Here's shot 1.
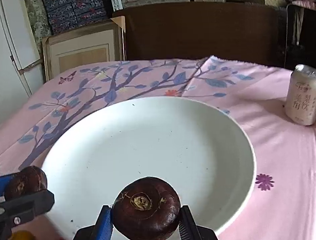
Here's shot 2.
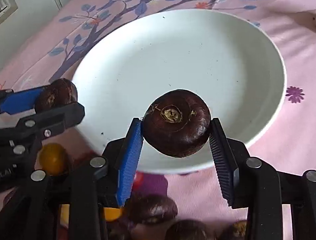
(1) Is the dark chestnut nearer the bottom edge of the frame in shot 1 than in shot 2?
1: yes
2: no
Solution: 1
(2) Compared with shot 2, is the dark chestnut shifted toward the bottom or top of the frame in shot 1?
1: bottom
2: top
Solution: 1
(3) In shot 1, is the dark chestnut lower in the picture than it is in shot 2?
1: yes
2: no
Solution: 1
